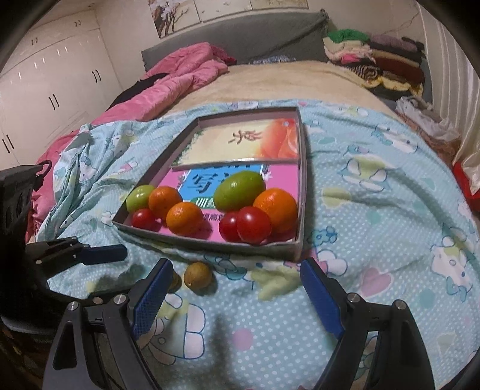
Q: What's the range from the camera to the light blue cartoon-print quilt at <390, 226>? Answer in inches. Digits only.
A: 5.8
Q: In this image, which is closer: the green fruit at <237, 193> or the red tomato at <254, 225>?
A: red tomato
Q: To pick up the red tomato at <254, 225>, how wide is it across? Answer in inches. Digits only.
A: 1.0
Q: What depth would a depth sensor at the camera report for the orange at <279, 205>? Answer in inches. Digits only.
A: 5.8
